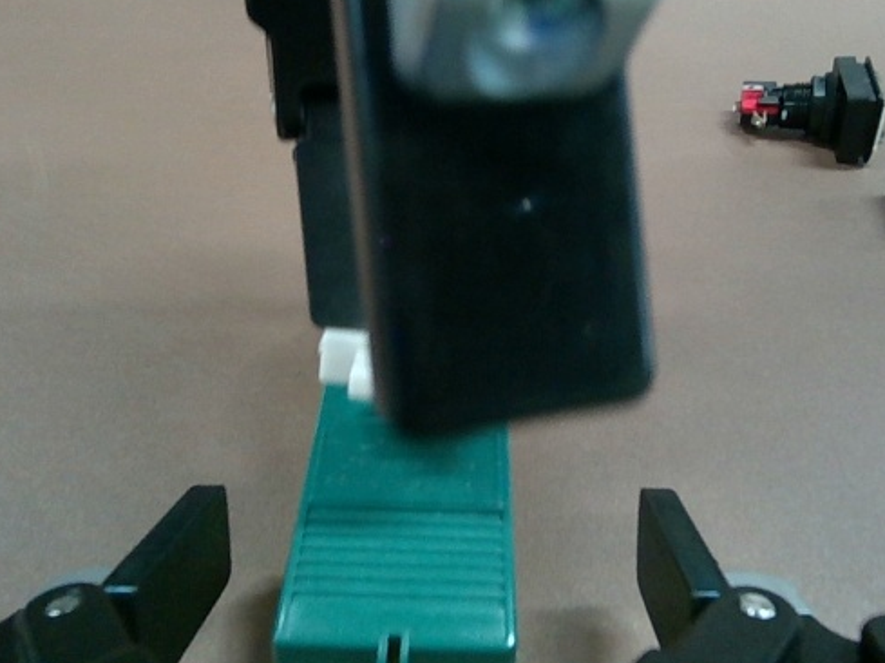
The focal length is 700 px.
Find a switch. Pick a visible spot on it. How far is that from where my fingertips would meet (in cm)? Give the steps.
Where the fingertips would meet: pixel (433, 528), depth ~ 16.4 cm
Switch: pixel (402, 562), depth ~ 13.1 cm
Forward = object depth - fingertip depth = 13.1 - 16.4 = -3.3 cm
Right of the fingertips ~ -0.4 cm
Down from the fingertips ~ -0.6 cm
Straight-line distance = sqrt(forward**2 + right**2 + down**2) = sqrt((-3.3)**2 + (-0.4)**2 + (-0.6)**2) = 3.4 cm
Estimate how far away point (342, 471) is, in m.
0.145
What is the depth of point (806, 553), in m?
0.171
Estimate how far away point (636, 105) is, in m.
0.359
